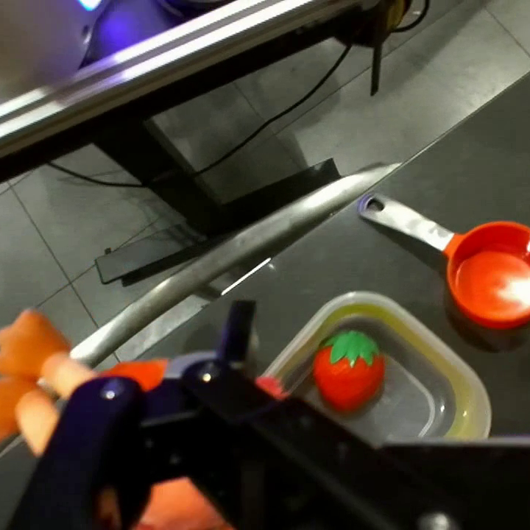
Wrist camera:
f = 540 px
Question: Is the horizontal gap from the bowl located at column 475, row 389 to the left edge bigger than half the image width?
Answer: Yes

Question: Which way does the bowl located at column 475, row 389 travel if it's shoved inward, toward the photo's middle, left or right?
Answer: Left

